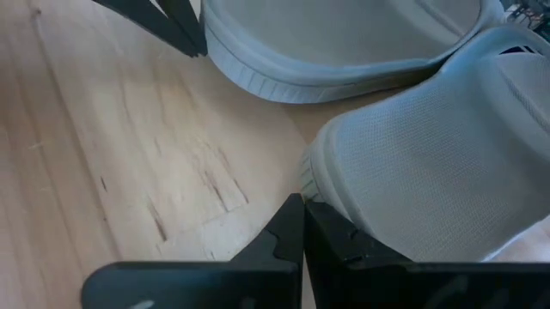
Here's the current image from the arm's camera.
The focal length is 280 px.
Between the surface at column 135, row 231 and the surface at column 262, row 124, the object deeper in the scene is the surface at column 262, row 124.
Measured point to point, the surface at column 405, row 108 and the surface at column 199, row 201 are 0.111 m apart.
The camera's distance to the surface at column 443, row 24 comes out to 0.188 m.
